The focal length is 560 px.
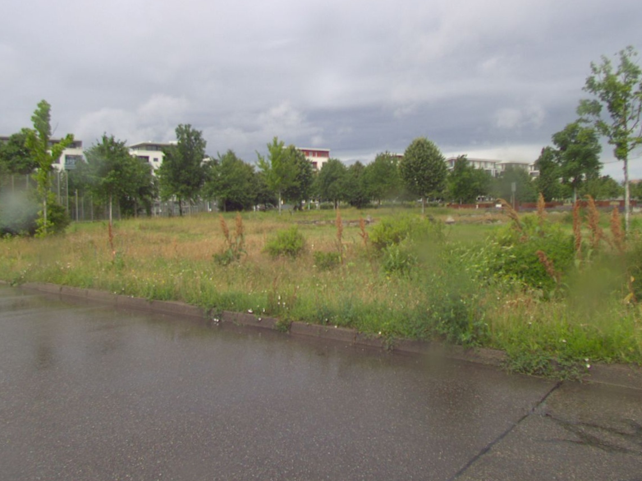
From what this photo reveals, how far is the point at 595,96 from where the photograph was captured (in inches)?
682

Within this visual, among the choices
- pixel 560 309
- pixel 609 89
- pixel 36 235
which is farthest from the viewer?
pixel 36 235

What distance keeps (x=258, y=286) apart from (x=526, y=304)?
4179 mm

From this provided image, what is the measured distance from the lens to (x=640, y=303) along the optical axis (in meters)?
6.83

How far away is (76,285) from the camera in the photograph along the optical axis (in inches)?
425

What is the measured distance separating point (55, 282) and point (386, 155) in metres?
60.7

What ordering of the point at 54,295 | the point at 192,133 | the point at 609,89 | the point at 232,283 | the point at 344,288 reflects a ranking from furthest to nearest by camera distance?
the point at 192,133 → the point at 609,89 → the point at 54,295 → the point at 232,283 → the point at 344,288

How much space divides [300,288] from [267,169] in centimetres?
3787

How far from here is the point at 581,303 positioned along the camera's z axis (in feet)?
23.0

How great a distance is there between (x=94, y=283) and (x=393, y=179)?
58.6 m

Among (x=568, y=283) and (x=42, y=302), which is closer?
(x=568, y=283)

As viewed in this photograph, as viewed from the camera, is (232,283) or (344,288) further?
(232,283)

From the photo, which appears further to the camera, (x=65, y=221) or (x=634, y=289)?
(x=65, y=221)

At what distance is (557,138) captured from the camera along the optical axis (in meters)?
33.4

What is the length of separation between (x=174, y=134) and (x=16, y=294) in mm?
41445

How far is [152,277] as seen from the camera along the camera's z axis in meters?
10.5

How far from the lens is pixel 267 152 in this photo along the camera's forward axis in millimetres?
46461

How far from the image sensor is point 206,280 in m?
8.85

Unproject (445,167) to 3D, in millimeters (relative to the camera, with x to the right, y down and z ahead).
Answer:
(11906, -6921, 54736)

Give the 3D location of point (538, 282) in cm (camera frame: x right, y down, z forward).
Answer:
(289, 54, 776)

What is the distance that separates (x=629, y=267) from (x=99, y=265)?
998cm

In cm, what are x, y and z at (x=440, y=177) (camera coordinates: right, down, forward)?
(1147, -588, 5464)

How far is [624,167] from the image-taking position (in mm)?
17393
